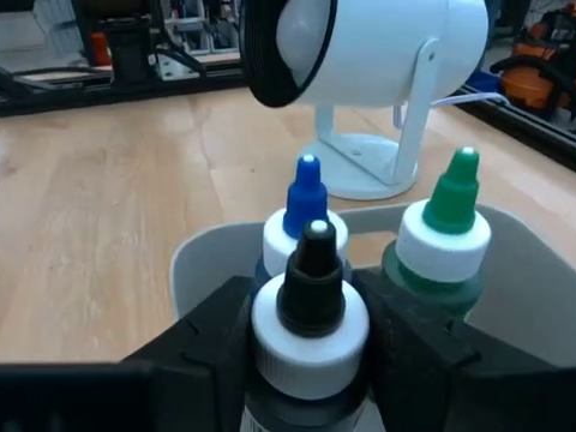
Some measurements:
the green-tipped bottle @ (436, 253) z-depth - 4.8 inches
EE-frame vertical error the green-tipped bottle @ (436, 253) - up 0.1 inches
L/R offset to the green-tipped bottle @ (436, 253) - right 1.7 inches
